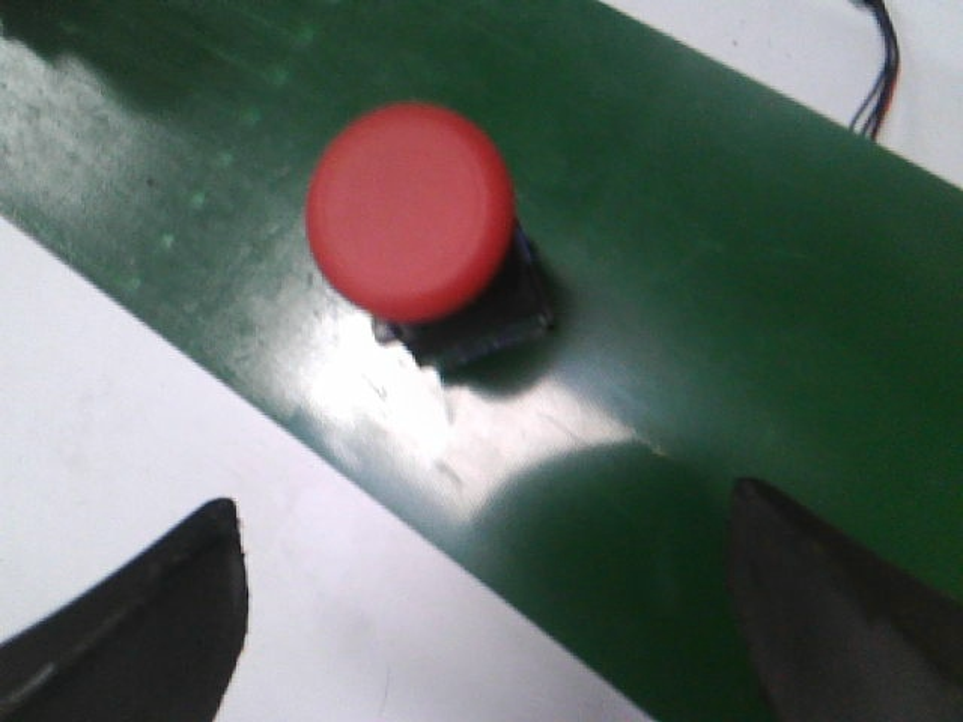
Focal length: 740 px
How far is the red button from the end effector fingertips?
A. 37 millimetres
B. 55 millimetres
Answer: B.
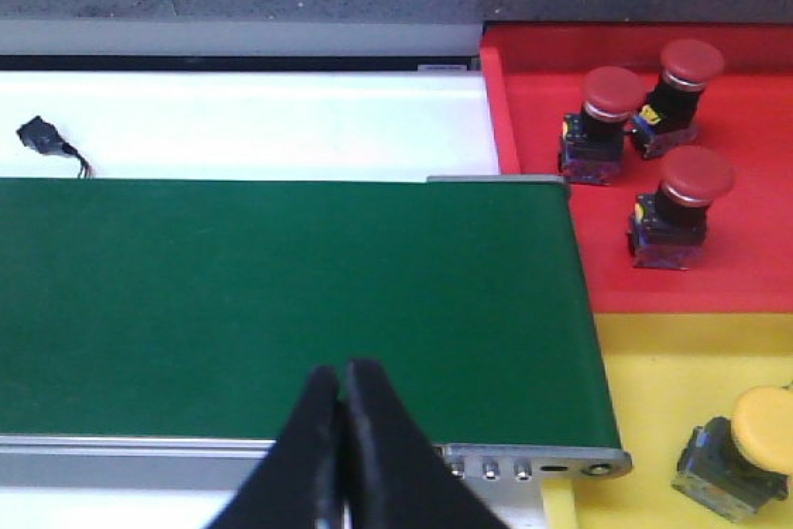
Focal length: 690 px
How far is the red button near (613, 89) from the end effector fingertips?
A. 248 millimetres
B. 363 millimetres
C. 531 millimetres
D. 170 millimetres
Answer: B.
